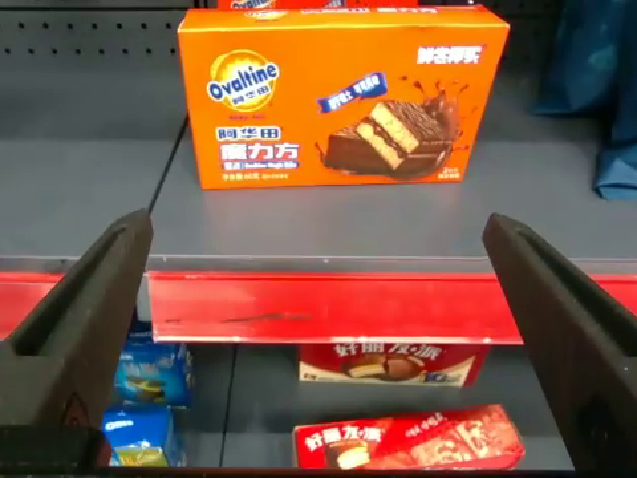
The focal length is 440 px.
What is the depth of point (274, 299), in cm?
25.8
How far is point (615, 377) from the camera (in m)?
0.073
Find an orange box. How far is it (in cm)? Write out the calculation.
Position in the image: (337, 93)
Opposite edges: (187, 99), (487, 94)
Size in pixels = √((487 − 187)² + (99 − 94)²) = 300 px
Real size ≈ 21.2 cm
Depth = focal length × real size / size in pixels = 440 × 21.2 / 300 = 31.1 cm
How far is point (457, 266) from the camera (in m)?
0.259
